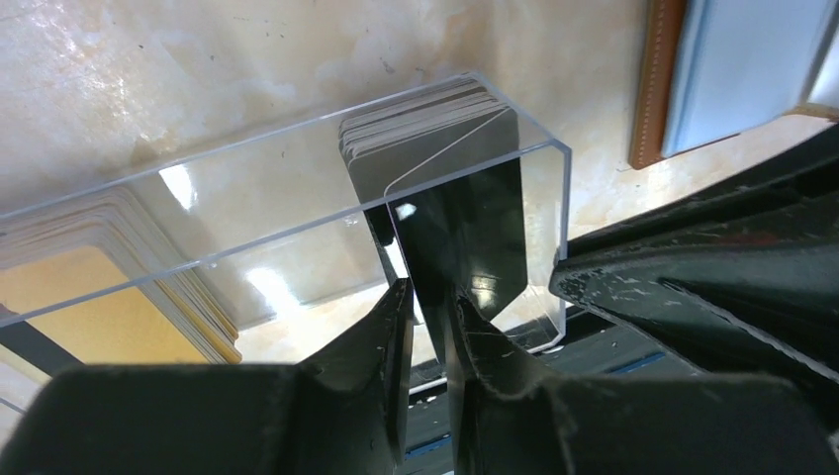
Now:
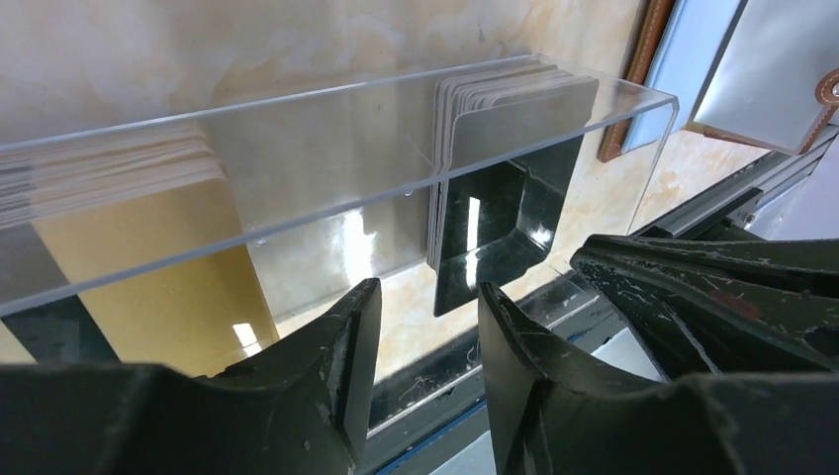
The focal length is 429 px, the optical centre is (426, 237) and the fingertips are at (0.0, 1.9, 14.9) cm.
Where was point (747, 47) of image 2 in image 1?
out of view
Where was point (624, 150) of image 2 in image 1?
[667, 154]
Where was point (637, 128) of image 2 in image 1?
[681, 126]
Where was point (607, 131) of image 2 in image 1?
[633, 132]
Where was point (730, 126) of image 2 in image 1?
out of view
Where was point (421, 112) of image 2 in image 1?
[334, 151]
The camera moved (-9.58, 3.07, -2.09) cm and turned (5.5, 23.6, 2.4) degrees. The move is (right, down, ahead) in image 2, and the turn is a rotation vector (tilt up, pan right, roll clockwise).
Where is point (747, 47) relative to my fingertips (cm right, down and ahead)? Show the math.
Same point in image 1: out of view, so can't triangulate
Depth ≈ 24.2 cm
Right of the camera ≈ 18.4 cm
Down from the camera ≈ -10.9 cm
Offset = (right, down, depth) − fingertips = (18.4, -10.9, 24.2) − (0.0, 1.9, 14.9) = (18.4, -12.8, 9.3) cm
Between the fingers? no
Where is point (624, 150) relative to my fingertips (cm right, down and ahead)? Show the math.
Same point in image 1: (667, 154)
Lens distortion: small
Without the rotation = (667, 154) rotated by (-5.5, -23.6, -2.4) degrees = (465, 199)
Shift in x = 465 − 624 = -159 px
Pixels from centre = 465 − 426 = 39 px
Depth = (focal length × move right − pixels from centre × move ahead) / shift = (429 × (-9.58) − 39 × (-2.09)) / (-159) = (-4109.82 − (-81.51)) / (-159) = -4028.31 / (-159) = 25.3 cm
Right of the camera = (x − centre x) × depth / focal length = (624 − 426) × 25.3 / 429 = 11.7 cm
Down from the camera = (y − centre y) × depth / focal length = (150 − 237) × 25.3 / 429 = -5.1 cm
Offset = (right, down, depth) − fingertips = (11.7, -5.1, 25.3) − (0.0, 1.9, 14.9) = (11.7, -7.0, 10.4) cm
Between the fingers? no
